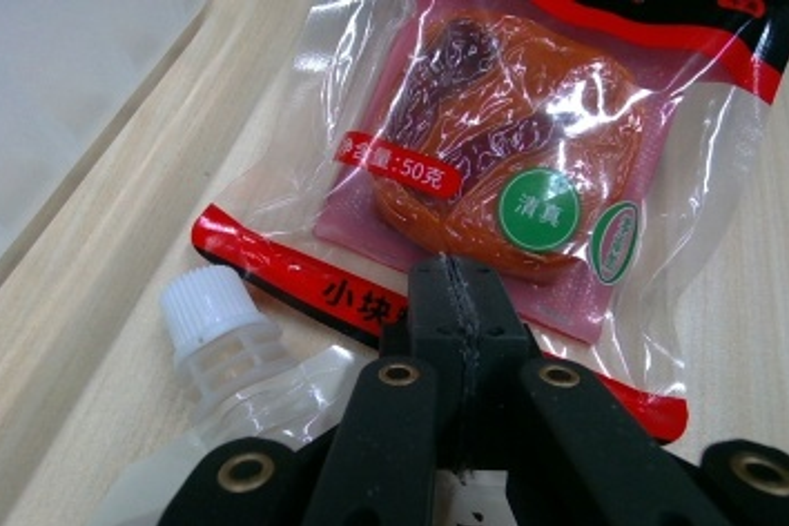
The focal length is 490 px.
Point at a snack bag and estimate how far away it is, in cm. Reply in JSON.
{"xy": [522, 134], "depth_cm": 10.8}
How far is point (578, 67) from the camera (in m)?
0.110
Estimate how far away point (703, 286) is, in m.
0.124
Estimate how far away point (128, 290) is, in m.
0.112
